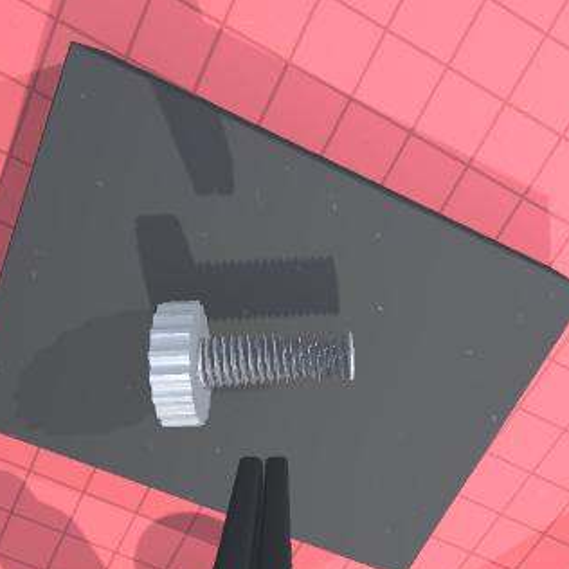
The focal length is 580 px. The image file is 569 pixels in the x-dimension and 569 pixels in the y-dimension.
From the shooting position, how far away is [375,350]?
0.815 ft

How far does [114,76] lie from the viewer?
22.0 cm

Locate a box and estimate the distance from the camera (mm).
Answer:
[260, 265], 239 mm

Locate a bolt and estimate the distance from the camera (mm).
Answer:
[227,361], 219 mm

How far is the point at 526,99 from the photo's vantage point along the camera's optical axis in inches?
10.10

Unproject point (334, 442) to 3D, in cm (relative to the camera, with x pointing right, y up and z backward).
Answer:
(2.3, -7.3, -26.2)

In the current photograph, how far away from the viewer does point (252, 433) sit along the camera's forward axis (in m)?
0.261

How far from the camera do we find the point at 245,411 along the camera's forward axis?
25.8 centimetres

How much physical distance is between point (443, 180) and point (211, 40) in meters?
0.118

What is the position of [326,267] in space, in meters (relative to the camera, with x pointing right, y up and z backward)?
(0.018, 0.007, -0.239)

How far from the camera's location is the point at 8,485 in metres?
0.318

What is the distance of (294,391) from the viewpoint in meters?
0.255

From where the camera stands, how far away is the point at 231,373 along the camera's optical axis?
21.8 cm
